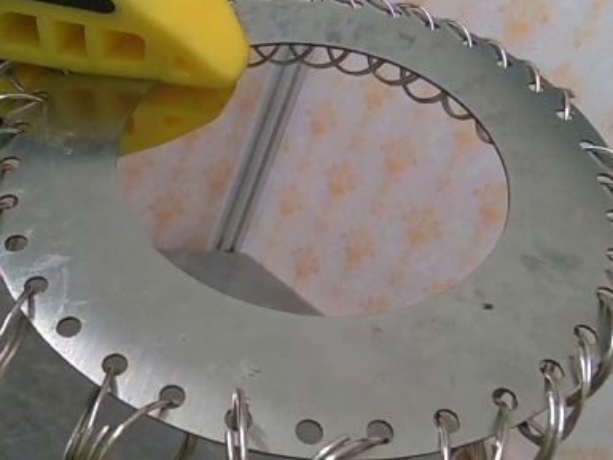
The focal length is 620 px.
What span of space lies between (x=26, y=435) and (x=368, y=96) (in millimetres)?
597

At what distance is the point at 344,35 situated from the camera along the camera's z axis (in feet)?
0.569

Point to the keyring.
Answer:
(209, 354)

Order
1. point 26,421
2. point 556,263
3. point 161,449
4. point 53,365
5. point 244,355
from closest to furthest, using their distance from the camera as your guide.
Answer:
point 244,355
point 556,263
point 26,421
point 161,449
point 53,365

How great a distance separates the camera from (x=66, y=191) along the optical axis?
0.411 feet

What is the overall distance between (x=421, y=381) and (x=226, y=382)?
0.110ft

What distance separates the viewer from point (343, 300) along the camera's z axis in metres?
0.825

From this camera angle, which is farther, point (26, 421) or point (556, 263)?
point (26, 421)

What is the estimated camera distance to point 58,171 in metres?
0.129

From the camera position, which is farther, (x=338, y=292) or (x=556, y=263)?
(x=338, y=292)

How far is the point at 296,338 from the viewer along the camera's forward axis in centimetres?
11.0

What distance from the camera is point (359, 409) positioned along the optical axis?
0.103 m

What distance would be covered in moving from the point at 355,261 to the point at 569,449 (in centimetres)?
32.8

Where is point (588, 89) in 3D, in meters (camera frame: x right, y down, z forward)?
(0.274, -0.136, 0.648)

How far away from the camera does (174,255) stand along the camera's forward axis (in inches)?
32.32

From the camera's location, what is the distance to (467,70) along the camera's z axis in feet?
0.554

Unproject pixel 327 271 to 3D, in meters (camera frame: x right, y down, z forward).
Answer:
(0.026, 0.057, 0.847)

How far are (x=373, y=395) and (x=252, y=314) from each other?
26 millimetres
